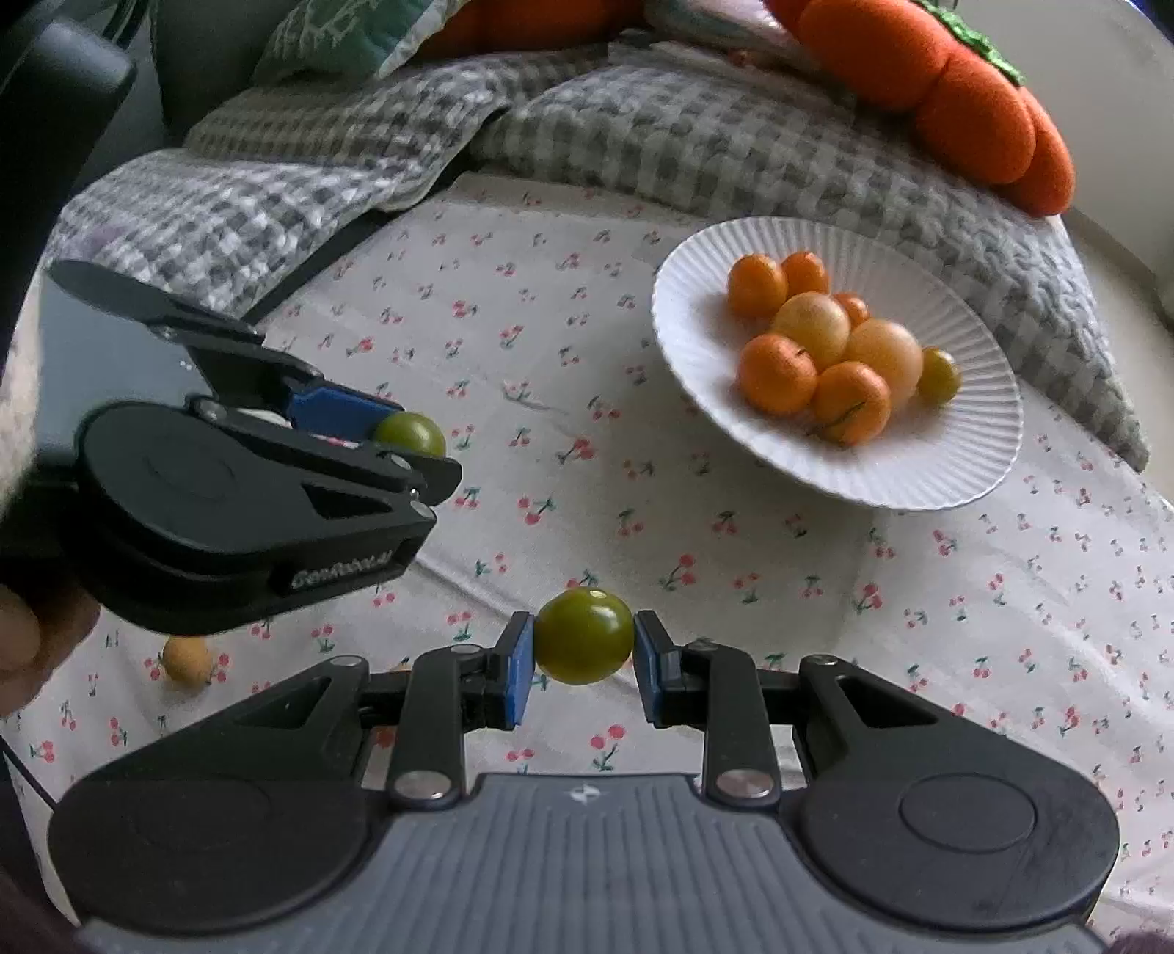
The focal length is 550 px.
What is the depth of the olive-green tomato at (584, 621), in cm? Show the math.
Real span ~ 2.6 cm
Edges: (584, 587), (584, 684)
Apparent span = 684 - 587 = 97 px
Distance = focal length * real span / apparent span = 550 * 2.6 / 97 = 14.7 cm
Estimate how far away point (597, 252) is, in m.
0.34
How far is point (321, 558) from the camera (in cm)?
9.2
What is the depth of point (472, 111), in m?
0.36
